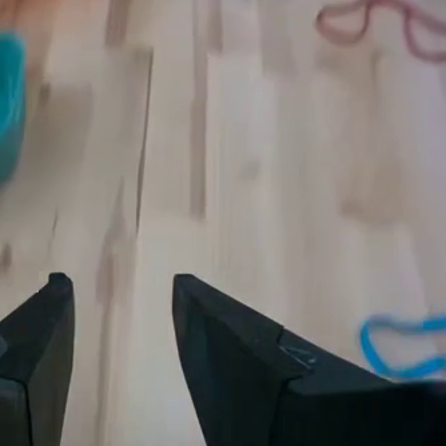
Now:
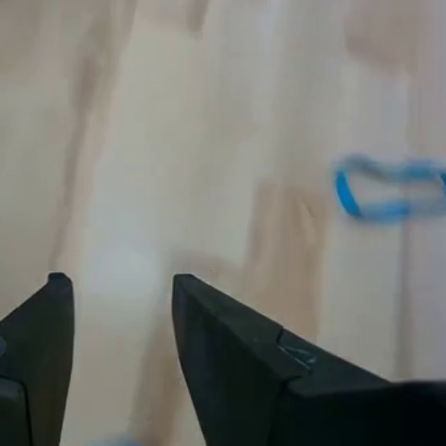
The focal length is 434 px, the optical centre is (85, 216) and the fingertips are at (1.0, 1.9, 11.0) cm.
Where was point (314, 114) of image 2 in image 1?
[325, 277]
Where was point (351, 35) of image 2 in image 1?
[345, 200]
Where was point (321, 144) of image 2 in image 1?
[339, 304]
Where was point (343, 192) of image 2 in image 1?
[369, 353]
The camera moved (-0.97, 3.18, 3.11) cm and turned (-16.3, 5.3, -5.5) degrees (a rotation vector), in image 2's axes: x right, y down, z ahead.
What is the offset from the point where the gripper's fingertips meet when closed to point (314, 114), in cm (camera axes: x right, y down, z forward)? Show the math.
Match in image 1: (325, 277)
Lens distortion: small
Corrected for the turn = (325, 277) rotated by (16.3, -5.3, 5.5) degrees = (273, 173)
Shift in y = 173 - 114 = 59 px
Pixels from centre = 173 - 216 = -43 px
Depth = (focal length * move down - pixels from centre * move ahead) / shift = (434 * 3.18 - (-43) * 3.11) / 59 = (1380.12 - (-133.73)) / 59 = 1513.85 / 59 = 25.7 cm
Right of the camera = (x - centre x) * depth / focal length = (314 - 85) * 25.7 / 434 = 13.6 cm
Down from the camera = (y - centre y) * depth / focal length = (114 - 216) * 25.7 / 434 = -6.0 cm
Offset = (right, down, depth) - fingertips = (13.6, -6.0, 25.7) - (1.0, 1.9, 11.0) = (12.6, -7.9, 14.7) cm
Would closing now pinch that exact spot? no
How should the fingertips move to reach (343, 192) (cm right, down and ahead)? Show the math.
Match in image 1: (369, 353)
Lens distortion: small
Corrected for the turn = (369, 353) rotated by (16.3, -5.3, 5.5) degrees = (295, 244)
Shift in y = 244 - 192 = 52 px
Pixels from centre = 244 - 216 = 28 px
Depth = (focal length * move down - pixels from centre * move ahead) / shift = (434 * 3.18 - 28 * 3.11) / 52 = (1380.12 - 87.08) / 52 = 1293.04 / 52 = 24.9 cm
Right of the camera ≈ 15.0 cm
Down from the camera ≈ -1.4 cm
Offset = (right, down, depth) - fingertips = (15.0, -1.4, 24.9) - (1.0, 1.9, 11.0) = (14.0, -3.3, 13.9) cm
Would closing now pinch that exact spot? no
